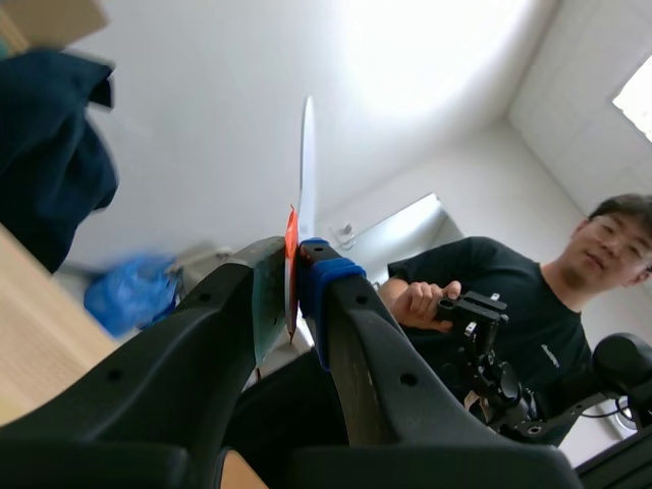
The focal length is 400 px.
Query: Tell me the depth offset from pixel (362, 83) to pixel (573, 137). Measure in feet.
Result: about 1.8 ft
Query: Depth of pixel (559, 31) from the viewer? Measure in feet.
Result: about 6.1 ft
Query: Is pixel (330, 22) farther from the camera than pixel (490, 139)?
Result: no
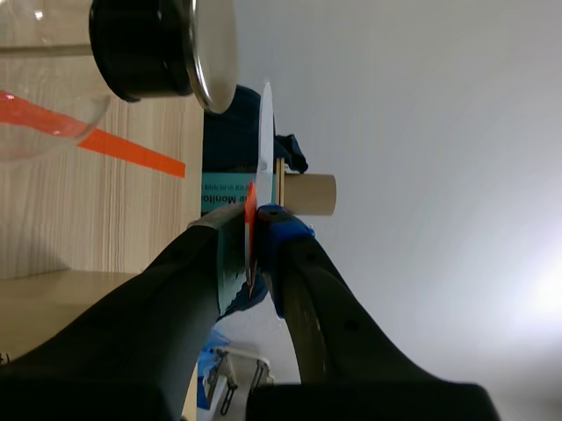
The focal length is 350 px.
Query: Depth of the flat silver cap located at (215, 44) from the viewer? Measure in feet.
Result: about 0.4 ft
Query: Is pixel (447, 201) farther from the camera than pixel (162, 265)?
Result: yes
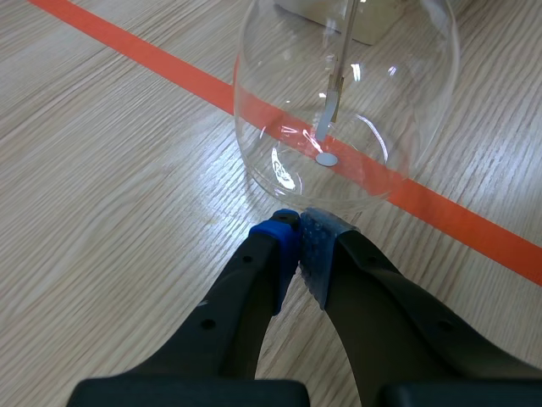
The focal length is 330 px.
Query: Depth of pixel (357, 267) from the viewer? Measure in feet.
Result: about 0.3 ft
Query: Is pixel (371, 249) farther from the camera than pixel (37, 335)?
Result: no
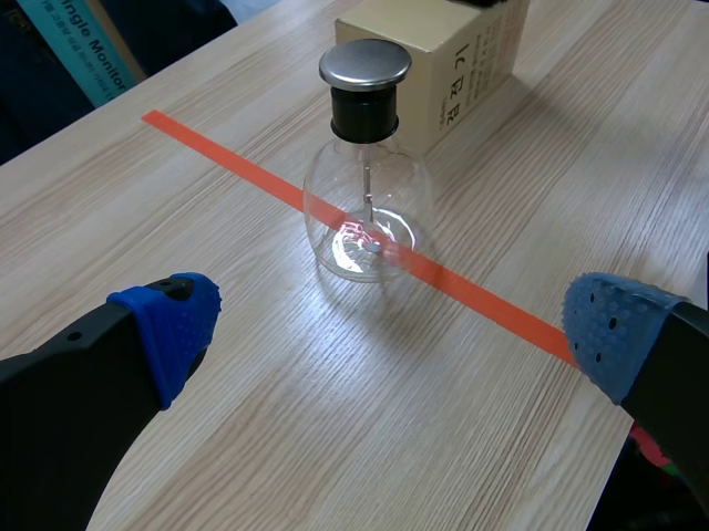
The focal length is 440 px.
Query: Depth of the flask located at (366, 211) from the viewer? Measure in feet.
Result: about 0.9 ft
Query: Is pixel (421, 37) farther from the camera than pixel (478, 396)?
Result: yes
